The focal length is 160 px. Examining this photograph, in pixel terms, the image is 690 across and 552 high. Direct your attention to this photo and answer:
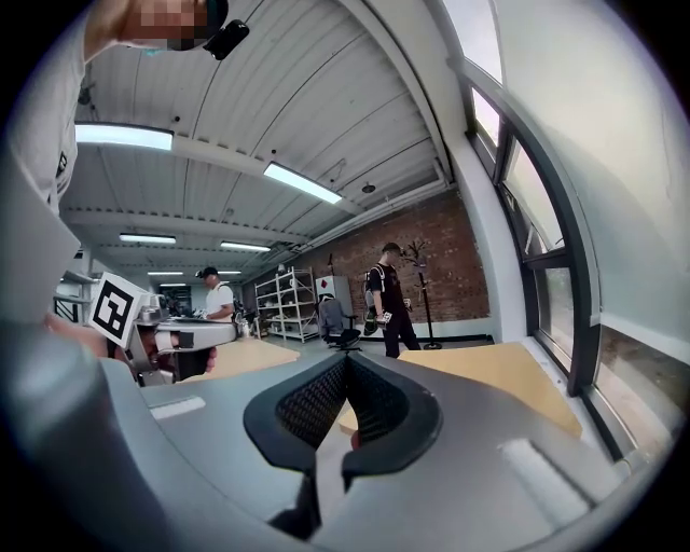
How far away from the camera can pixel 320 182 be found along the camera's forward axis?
2.454 m

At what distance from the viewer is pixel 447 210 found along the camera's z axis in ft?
7.988

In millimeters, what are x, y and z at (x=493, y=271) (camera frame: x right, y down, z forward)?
(1438, -16, 1255)

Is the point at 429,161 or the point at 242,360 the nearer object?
the point at 242,360

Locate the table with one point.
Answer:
(485, 373)

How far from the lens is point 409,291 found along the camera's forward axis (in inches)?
115.09

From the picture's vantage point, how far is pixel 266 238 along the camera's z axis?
3881 millimetres

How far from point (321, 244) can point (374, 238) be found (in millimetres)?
1567

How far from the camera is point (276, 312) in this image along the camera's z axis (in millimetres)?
5423

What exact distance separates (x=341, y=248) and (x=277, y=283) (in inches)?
87.75

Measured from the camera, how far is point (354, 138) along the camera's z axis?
1.670 m

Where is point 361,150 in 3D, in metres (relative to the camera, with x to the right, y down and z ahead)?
(0.217, -1.659, 1.880)

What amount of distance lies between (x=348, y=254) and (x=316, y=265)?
116.3cm

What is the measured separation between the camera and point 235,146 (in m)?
1.384

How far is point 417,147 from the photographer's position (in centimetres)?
185.2

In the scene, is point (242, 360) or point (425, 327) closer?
point (242, 360)

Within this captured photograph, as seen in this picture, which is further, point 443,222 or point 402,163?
point 443,222

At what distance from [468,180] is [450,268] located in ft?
5.037
